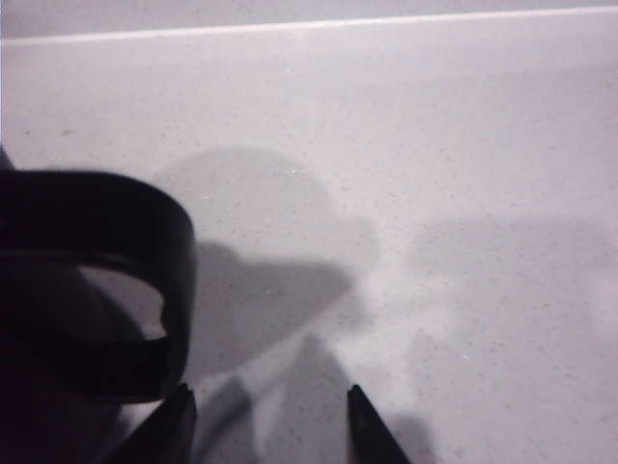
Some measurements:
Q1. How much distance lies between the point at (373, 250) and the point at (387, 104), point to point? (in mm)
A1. 105 mm

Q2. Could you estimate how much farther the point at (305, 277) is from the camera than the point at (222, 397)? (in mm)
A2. 31 mm

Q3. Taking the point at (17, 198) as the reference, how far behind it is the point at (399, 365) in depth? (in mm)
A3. 94 mm

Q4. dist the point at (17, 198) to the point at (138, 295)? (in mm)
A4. 109 mm

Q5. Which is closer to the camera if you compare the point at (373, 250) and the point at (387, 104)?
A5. The point at (373, 250)

